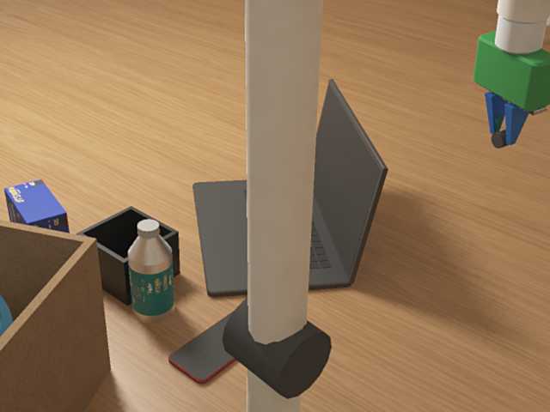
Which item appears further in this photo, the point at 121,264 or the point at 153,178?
the point at 153,178

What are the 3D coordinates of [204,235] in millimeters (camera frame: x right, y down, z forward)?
(-124, 52, 1247)

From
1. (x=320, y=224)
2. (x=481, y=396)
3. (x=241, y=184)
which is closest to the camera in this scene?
(x=481, y=396)

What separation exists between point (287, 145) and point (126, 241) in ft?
2.213

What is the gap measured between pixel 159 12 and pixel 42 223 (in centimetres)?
136.5

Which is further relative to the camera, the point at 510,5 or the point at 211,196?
the point at 211,196

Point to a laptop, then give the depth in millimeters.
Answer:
(333, 211), 1252 millimeters

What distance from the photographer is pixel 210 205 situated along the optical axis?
133.2 cm

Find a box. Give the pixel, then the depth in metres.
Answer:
(35, 207), 1.199 metres

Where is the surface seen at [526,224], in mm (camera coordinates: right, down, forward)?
(474, 35, 1343)

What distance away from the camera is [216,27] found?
225.7cm

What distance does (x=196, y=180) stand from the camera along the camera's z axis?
1.432m

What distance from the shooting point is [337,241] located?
1.222m

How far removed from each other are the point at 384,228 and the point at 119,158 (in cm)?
57.8

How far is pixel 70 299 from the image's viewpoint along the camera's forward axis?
0.827m

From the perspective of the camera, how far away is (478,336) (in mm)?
1072

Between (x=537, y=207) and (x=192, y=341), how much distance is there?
2.494ft

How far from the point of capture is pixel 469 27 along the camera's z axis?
2362 mm

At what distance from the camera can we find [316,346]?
729 millimetres
